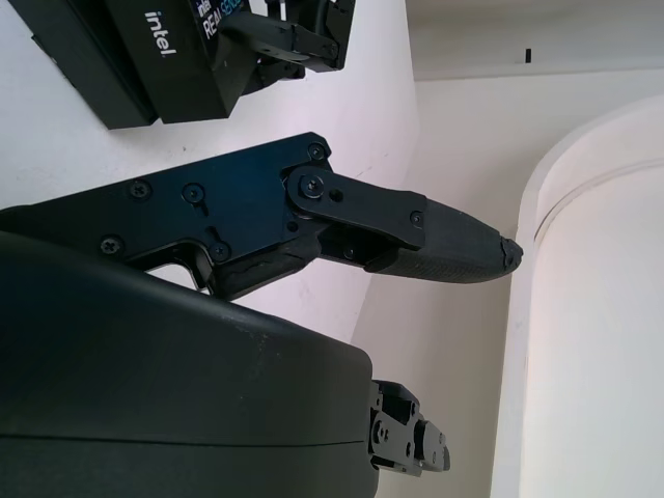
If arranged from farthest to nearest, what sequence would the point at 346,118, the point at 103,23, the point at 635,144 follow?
the point at 635,144 > the point at 346,118 > the point at 103,23

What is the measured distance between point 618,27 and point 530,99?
34.5 centimetres

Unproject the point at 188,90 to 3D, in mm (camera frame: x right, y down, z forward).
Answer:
(-86, -90, 229)

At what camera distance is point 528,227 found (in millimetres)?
781

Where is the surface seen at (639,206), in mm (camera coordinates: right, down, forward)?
(626, -90, 845)

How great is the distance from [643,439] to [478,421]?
239mm

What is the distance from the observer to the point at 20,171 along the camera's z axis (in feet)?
0.712

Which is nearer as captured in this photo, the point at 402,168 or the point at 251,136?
the point at 251,136

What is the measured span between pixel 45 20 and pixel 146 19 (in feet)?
0.159

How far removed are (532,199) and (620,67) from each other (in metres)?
0.533

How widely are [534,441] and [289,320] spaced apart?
464 millimetres

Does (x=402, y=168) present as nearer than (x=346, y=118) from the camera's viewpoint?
No

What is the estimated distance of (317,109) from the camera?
0.514m

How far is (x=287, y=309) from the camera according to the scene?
0.505m

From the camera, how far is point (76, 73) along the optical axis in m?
0.219

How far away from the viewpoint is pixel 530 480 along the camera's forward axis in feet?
2.063

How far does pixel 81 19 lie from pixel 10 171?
88mm

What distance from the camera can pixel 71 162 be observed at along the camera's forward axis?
241 millimetres

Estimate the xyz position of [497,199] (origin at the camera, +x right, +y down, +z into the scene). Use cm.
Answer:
(36.5, -11.7, 94.8)

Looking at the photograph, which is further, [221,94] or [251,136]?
[251,136]

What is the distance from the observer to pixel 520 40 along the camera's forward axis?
4.028ft

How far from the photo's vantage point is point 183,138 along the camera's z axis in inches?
12.49

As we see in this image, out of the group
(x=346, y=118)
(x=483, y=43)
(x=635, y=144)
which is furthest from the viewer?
(x=483, y=43)
